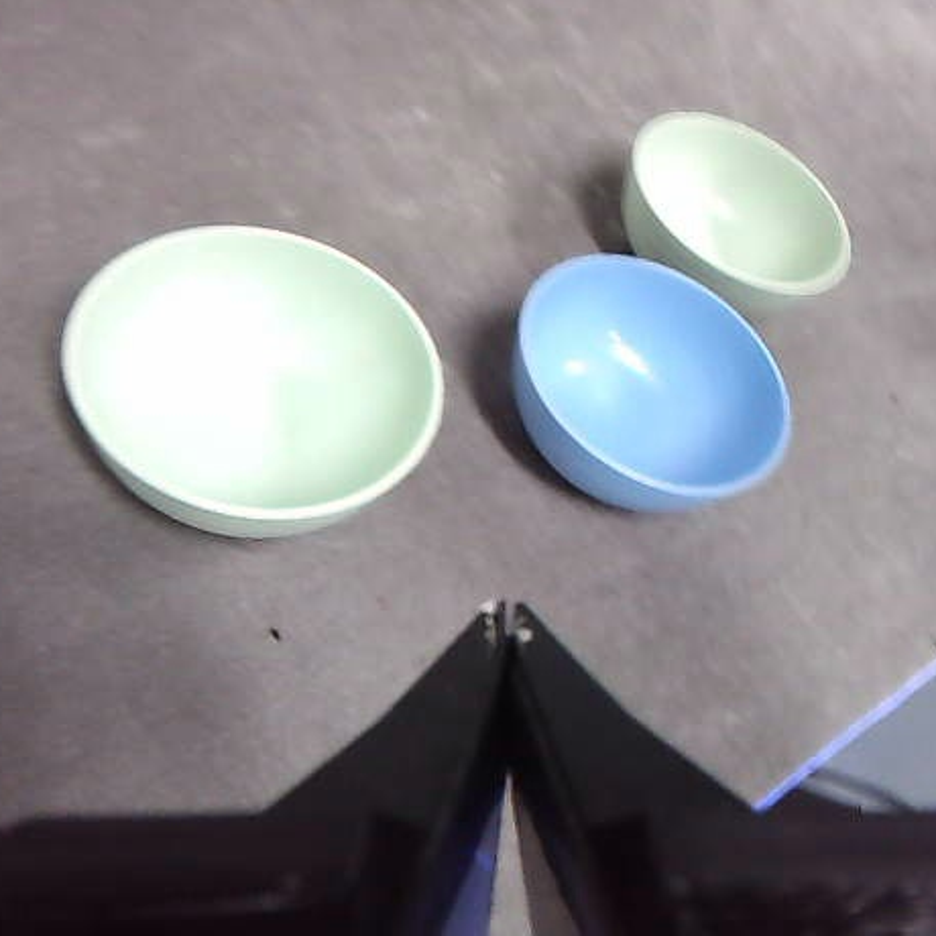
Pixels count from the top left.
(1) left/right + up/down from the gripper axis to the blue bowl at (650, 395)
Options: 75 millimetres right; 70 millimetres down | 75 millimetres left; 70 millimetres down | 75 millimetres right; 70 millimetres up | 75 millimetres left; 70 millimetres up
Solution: 75 millimetres right; 70 millimetres down
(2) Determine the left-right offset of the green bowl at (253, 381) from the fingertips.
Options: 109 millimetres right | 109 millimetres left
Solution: 109 millimetres left
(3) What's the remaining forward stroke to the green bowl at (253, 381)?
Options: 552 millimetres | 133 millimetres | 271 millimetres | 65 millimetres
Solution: 271 millimetres
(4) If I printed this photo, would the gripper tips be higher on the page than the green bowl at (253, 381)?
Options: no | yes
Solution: no
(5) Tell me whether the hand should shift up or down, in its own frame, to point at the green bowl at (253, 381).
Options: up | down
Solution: down
